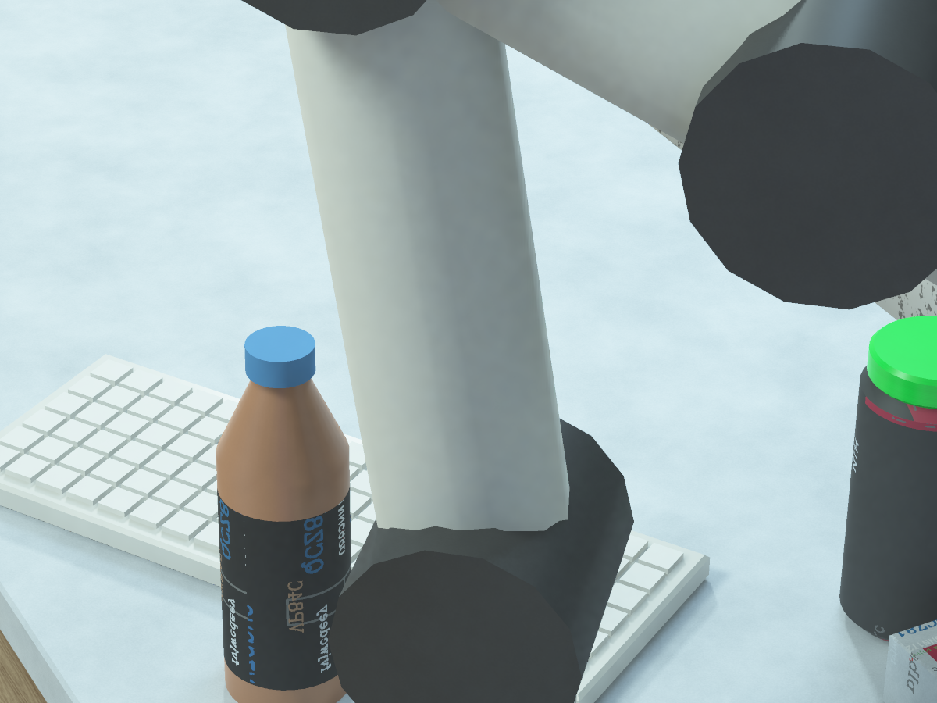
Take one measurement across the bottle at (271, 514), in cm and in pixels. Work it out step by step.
True span ≈ 5.7 cm
Edge pixels: (218, 515), (350, 513)
Span in the image = sqrt((350 - 218)^2 + (515 - 513)^2) = 132 px
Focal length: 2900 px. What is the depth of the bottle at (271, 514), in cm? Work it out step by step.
Distance = focal length * true span / span in the image = 2900 * 5.7 / 132 = 125.2 cm
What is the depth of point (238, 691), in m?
1.302
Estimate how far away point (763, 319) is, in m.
1.602
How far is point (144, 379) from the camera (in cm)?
151.0
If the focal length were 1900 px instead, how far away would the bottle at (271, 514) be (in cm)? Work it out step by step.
Distance = focal length * true span / span in the image = 1900 * 5.7 / 132 = 82.0 cm
